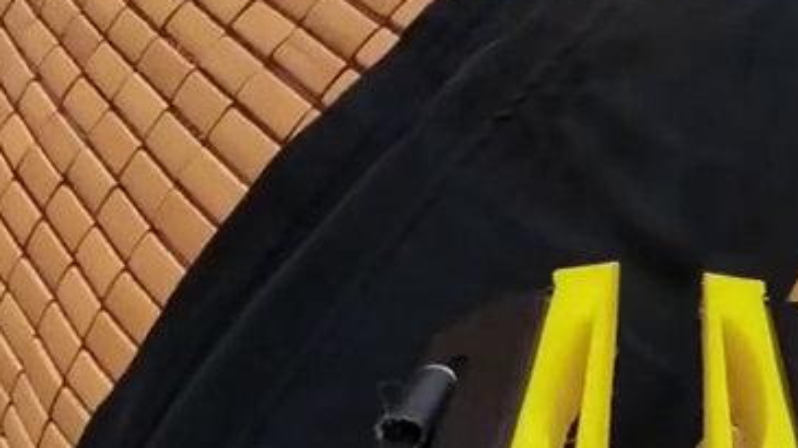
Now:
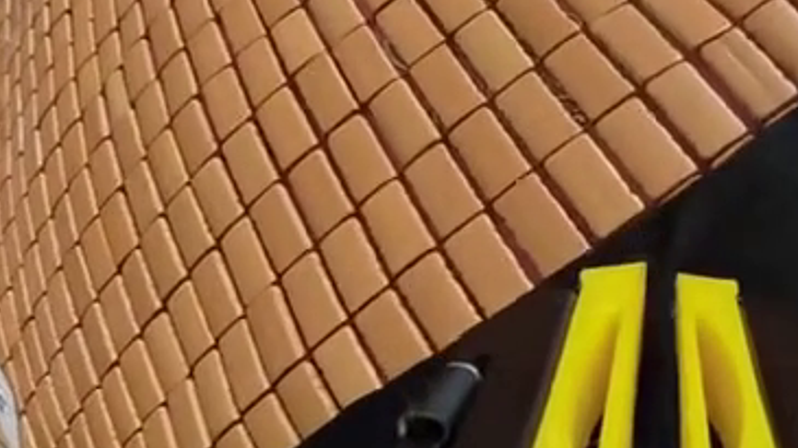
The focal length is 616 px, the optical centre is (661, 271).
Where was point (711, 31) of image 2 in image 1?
[285, 38]
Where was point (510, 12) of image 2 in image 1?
[150, 70]
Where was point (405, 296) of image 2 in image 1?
[117, 314]
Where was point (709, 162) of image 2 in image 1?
[292, 142]
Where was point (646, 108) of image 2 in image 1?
[245, 114]
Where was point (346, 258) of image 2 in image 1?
[76, 299]
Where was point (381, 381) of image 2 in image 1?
[116, 385]
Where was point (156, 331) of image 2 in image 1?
out of view
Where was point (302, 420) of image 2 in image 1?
[76, 436]
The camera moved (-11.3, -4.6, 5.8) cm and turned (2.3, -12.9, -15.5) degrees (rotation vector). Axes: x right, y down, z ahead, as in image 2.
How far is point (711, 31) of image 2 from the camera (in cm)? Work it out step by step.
In image 1: (285, 38)
Lens distortion: too large to triangulate
Estimated depth: about 24.9 cm
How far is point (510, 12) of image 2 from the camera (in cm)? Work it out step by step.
In image 1: (150, 70)
Lens distortion: too large to triangulate
Estimated depth: about 26.3 cm
